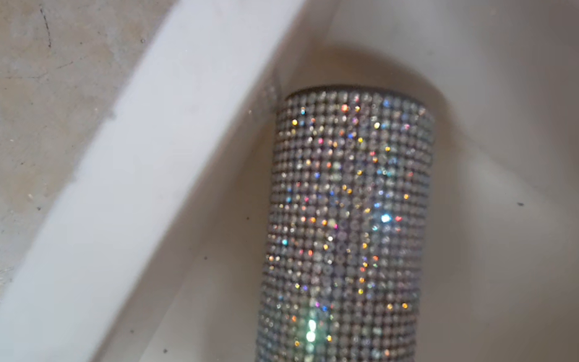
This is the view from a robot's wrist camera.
Question: what depth is the glittery microphone at <343, 267> at
(in millimetres)
Answer: Approx. 93 mm

Question: Between the pulled-out drawer at <96, 252> and the point at <34, 34>, what's closest to the camera?
Answer: The pulled-out drawer at <96, 252>

Question: Find the depth of the point at <0, 10>. (in millimetres)
Answer: Approx. 263 mm

Question: Measure how far the pulled-out drawer at <96, 252> and the glittery microphone at <343, 267> are from each other. (in millimetres)
Answer: Approx. 53 mm

